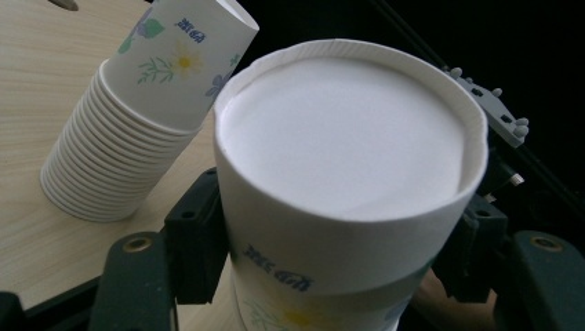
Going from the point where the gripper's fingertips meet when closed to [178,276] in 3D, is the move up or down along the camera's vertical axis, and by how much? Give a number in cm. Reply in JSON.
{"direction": "down", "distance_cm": 1.9}

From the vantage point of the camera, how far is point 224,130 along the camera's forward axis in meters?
0.065

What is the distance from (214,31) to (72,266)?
173 millimetres

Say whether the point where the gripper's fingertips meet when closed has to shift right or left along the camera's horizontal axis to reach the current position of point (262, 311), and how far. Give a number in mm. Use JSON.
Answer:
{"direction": "left", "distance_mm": 17}

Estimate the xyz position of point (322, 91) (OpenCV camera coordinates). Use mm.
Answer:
(7, -19, 75)

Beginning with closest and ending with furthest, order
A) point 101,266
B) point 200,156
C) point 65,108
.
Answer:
point 101,266 → point 65,108 → point 200,156

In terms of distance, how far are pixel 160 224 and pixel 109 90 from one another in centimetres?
13.1

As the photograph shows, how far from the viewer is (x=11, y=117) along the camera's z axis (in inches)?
9.01

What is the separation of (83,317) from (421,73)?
9.6cm

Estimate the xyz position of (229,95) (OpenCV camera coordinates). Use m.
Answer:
(-0.015, -0.016, 0.071)

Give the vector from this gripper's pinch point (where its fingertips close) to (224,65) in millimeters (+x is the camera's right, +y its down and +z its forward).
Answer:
(-51, -67, 65)

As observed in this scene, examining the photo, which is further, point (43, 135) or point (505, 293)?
point (43, 135)

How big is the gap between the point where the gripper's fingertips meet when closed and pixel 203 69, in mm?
105

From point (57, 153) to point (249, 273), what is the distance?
19.8 cm

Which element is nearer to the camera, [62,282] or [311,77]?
[311,77]

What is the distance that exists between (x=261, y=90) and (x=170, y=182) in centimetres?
26.0

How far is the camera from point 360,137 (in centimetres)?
6.5

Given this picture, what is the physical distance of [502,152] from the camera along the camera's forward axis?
0.518 ft

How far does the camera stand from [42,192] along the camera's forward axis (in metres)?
0.208

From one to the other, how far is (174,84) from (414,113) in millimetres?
143

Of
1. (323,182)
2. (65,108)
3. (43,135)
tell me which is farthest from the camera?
(65,108)

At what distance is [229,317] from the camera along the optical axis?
0.248 m

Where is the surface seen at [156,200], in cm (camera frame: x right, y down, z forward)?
(-12.6, 3.2, 27.6)

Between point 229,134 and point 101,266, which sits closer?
point 229,134

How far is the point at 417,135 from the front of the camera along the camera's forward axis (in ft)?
0.218

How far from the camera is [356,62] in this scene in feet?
0.271

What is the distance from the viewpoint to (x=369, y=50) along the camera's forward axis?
0.267ft
